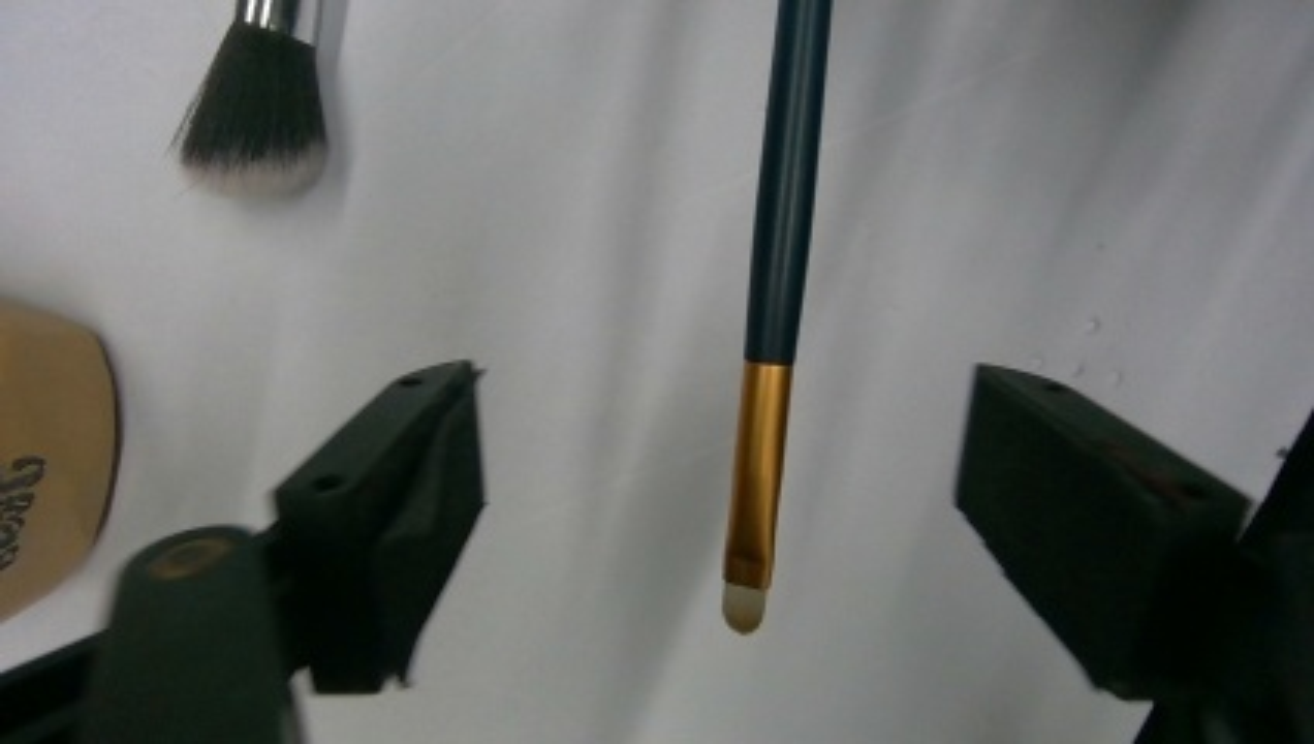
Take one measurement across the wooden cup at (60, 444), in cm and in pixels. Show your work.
Real size ≈ 6.4 cm
Endpoints: (60, 317), (60, 581)
Size in the image = 581 - 317 = 264 px
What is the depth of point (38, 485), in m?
0.14
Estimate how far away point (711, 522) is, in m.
0.17
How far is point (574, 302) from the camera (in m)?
0.16
